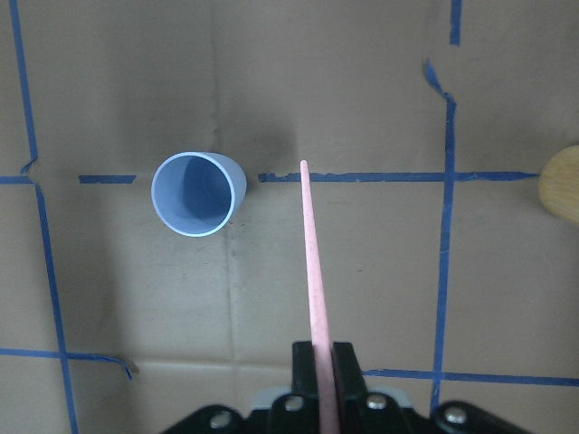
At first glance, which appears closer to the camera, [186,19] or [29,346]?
[186,19]

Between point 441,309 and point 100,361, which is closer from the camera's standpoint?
point 441,309

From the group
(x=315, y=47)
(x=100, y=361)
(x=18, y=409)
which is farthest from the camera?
(x=18, y=409)

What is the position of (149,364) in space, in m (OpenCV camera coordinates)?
(-0.192, 0.199, 0.552)

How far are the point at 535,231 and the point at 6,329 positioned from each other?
0.681 meters

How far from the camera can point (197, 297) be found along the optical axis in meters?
0.522

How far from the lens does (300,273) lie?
1.633 ft

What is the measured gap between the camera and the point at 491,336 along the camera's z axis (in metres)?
0.483

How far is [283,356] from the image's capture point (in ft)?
1.717

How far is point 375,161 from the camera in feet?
1.508

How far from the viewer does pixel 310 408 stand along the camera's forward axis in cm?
11.1

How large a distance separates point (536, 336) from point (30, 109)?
0.652 meters

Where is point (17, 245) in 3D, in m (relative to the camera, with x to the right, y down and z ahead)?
(-0.360, 0.041, 0.541)

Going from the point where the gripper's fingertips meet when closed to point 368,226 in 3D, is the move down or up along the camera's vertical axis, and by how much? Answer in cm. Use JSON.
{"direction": "up", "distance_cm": 4.6}

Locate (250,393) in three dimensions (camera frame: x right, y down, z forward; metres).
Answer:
(-0.058, 0.233, 0.541)

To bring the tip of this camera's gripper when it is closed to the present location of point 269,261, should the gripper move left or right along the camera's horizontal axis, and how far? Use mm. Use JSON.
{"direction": "left", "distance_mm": 42}

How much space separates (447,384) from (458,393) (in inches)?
0.70

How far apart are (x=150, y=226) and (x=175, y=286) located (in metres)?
0.081

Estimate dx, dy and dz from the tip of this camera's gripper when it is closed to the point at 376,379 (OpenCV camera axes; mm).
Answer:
(90, 143, 354)

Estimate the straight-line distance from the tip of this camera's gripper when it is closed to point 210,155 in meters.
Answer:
0.267

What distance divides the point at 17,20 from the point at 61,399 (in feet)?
1.624

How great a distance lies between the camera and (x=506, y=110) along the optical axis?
432mm

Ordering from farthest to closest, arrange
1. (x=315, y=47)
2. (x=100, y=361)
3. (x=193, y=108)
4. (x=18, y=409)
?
(x=18, y=409)
(x=100, y=361)
(x=193, y=108)
(x=315, y=47)

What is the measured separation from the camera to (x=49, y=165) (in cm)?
51.2

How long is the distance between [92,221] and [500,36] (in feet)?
1.657

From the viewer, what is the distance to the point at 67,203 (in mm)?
519

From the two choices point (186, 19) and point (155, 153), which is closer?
point (186, 19)
